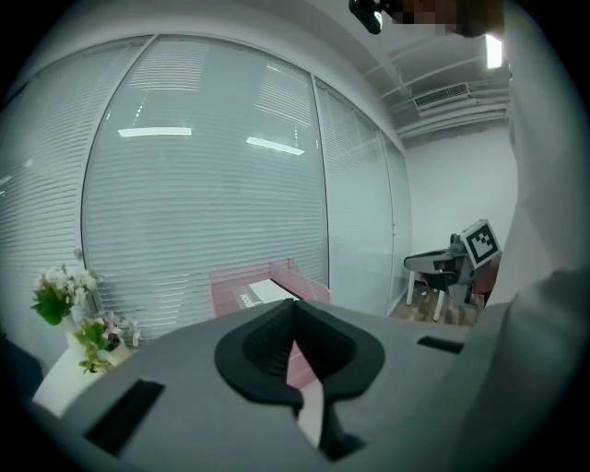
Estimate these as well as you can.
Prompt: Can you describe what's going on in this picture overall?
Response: This is a fisheye view of an indoor room with a long glass partition backed by horizontal blinds. A dark gripper fills the foreground, with a pinkish mesh container just beyond it and flowers off to the left. On the right, near a white wall, there is a dark piece of equipment with a black-and-white square marker on it.

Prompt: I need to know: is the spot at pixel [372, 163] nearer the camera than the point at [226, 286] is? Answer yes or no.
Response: No

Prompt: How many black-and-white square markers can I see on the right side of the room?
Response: There is one black-and-white square marker visible there.

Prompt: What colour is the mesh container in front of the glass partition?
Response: The mesh container is pink.

